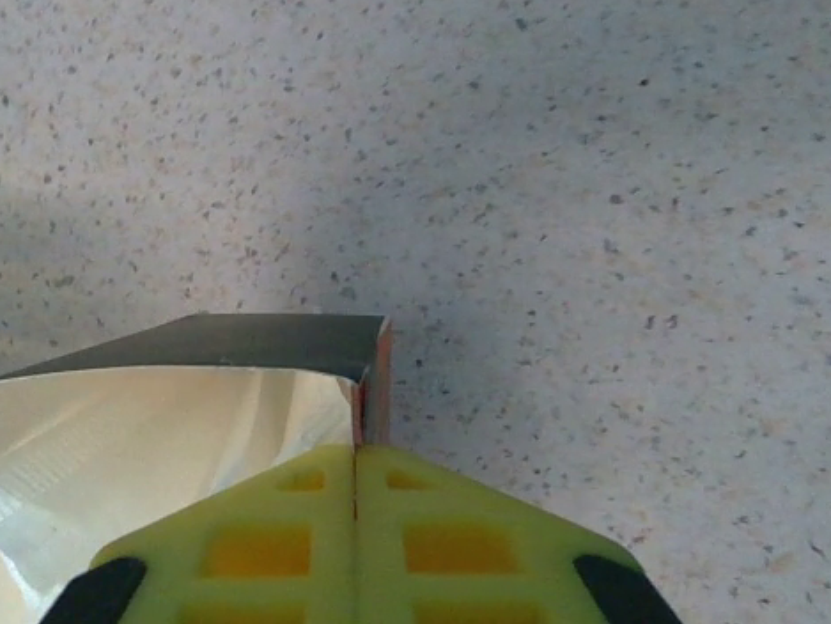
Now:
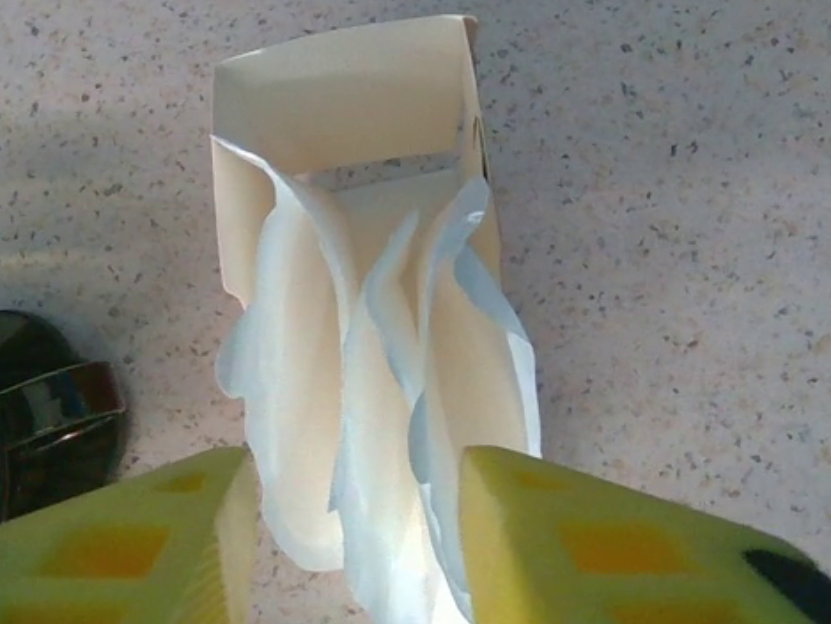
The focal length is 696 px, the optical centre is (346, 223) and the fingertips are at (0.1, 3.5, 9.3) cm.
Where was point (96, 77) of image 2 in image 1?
[60, 158]
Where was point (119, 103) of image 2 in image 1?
[80, 190]
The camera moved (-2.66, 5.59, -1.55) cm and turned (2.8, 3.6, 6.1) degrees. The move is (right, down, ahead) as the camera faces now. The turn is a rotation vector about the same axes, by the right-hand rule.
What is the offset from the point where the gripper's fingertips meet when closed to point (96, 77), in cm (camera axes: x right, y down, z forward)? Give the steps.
Match in image 1: (60, 158)
Lens distortion: small
Without the rotation = (60, 158) rotated by (-2.8, -3.6, -6.1) degrees = (5, 225)
Disparity in y = 225 - 77 = 148 px
Pixels from centre = 225 - 223 = 2 px
Depth = (focal length * move down - pixels from centre * move ahead) / disparity = (696 * 5.59 - 2 * (-1.55)) / 148 = (3890.64 - (-3.1)) / 148 = 3893.74 / 148 = 26.3 cm
Right of the camera = (x - centre x) * depth / focal length = (96 - 346) * 26.3 / 696 = -9.4 cm
Down from the camera = (y - centre y) * depth / focal length = (77 - 223) * 26.3 / 696 = -5.5 cm
From the fingertips = (right, down, depth) - fingertips = (-9.4, -5.5, 26.3) - (0.1, 3.5, 9.3) = (-9.5, -9.0, 17.0) cm
Is that point where the fingertips would close? no
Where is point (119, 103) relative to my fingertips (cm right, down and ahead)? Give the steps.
Match in image 1: (80, 190)
Lens distortion: small
Without the rotation = (80, 190) rotated by (-2.8, -3.6, -6.1) degrees = (28, 255)
Disparity in y = 255 - 103 = 152 px
Pixels from centre = 255 - 223 = 32 px
Depth = (focal length * move down - pixels from centre * move ahead) / disparity = (696 * 5.59 - 32 * (-1.55)) / 152 = (3890.64 - (-49.6)) / 152 = 3940.24 / 152 = 25.9 cm
Right of the camera = (x - centre x) * depth / focal length = (119 - 346) * 25.9 / 696 = -8.4 cm
Down from the camera = (y - centre y) * depth / focal length = (103 - 223) * 25.9 / 696 = -4.5 cm
From the fingertips = (right, down, depth) - fingertips = (-8.4, -4.5, 25.9) - (0.1, 3.5, 9.3) = (-8.5, -8.0, 16.6) cm
Is that point where the fingertips would close? no
